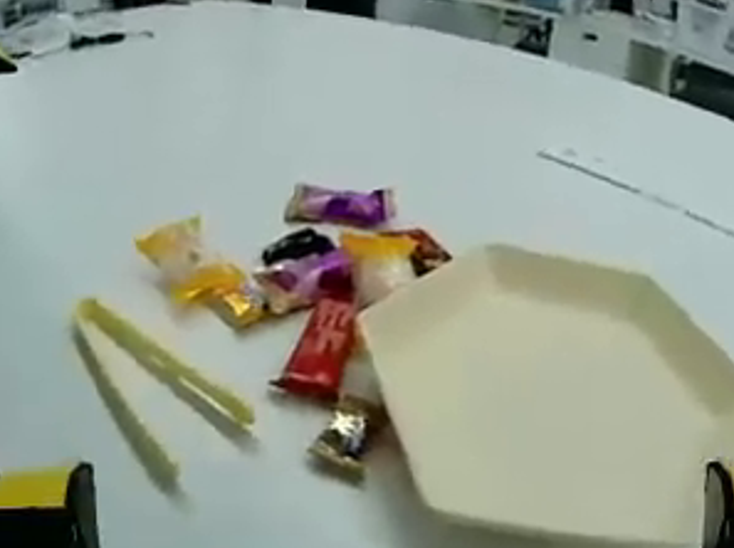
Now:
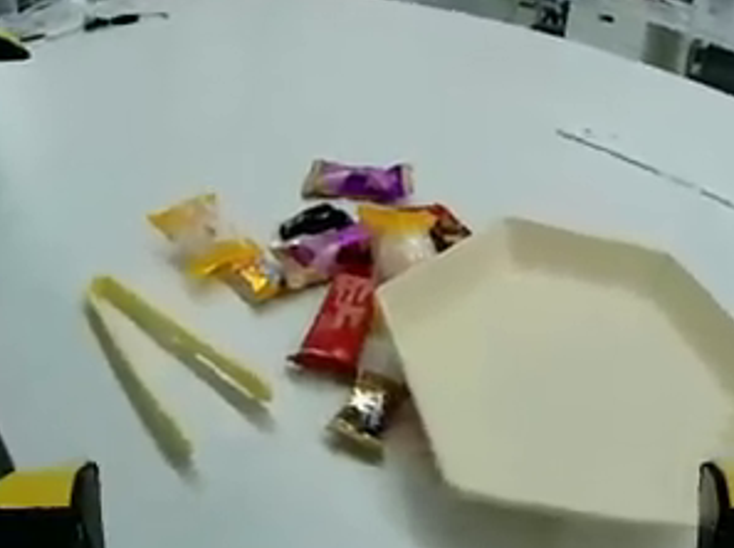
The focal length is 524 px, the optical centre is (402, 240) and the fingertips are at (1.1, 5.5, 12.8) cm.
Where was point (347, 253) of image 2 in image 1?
[329, 278]
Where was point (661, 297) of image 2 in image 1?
[641, 319]
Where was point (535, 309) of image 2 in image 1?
[515, 333]
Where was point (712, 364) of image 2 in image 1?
[691, 384]
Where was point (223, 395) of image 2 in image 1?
[207, 418]
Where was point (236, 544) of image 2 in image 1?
out of view
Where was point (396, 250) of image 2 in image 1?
[377, 276]
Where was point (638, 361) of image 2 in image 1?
[618, 383]
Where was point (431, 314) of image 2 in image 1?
[411, 339]
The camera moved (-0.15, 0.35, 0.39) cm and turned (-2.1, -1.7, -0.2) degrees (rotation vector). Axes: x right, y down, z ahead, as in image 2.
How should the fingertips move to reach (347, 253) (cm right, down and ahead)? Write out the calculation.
Match in image 1: (329, 278)
Lens distortion: small
With the camera's turn undone = (329, 278) rotated by (2.1, 1.7, 0.2) degrees = (345, 258)
Parallax in y = 258 - 253 = 5 px, too small to triangulate
Depth by eye: about 31.9 cm
Right of the camera = (x - centre x) * depth / focal length = (347 - 402) * 31.9 / 524 = -3.3 cm
Down from the camera = (y - centre y) * depth / focal length = (253 - 240) * 31.9 / 524 = 0.8 cm
Offset = (right, down, depth) - fingertips = (-3.3, 0.8, 31.9) - (1.1, 5.5, 12.8) = (-4.4, -4.7, 19.1) cm
Between the fingers? no
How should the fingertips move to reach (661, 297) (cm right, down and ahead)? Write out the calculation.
Match in image 1: (641, 319)
Lens distortion: too large to triangulate
Depth by eye: about 30.6 cm
Right of the camera: about 16.6 cm
Down from the camera: about 3.7 cm
Offset = (right, down, depth) - fingertips = (16.6, 3.7, 30.6) - (1.1, 5.5, 12.8) = (15.5, -1.8, 17.8) cm
Between the fingers? no
